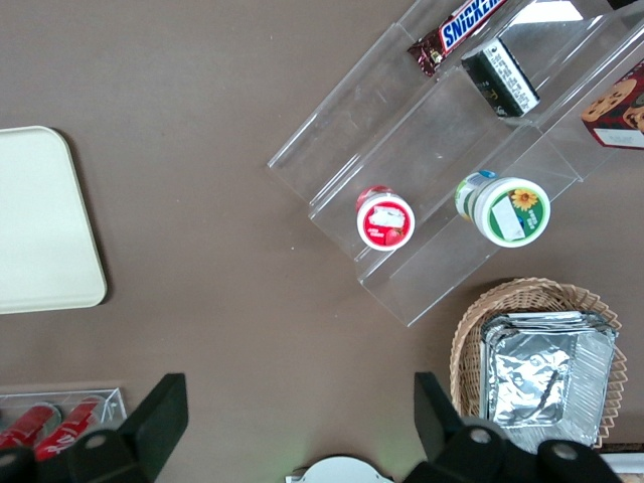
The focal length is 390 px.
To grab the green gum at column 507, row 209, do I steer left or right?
right
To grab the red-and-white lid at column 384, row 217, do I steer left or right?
right
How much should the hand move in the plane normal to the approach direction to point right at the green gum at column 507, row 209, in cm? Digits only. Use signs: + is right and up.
(14.9, 5.9)
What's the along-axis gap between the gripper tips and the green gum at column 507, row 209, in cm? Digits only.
15.4
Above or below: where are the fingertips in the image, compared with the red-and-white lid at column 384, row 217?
below
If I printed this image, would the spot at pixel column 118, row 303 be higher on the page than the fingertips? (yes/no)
yes
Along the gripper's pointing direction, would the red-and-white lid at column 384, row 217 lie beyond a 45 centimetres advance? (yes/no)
no
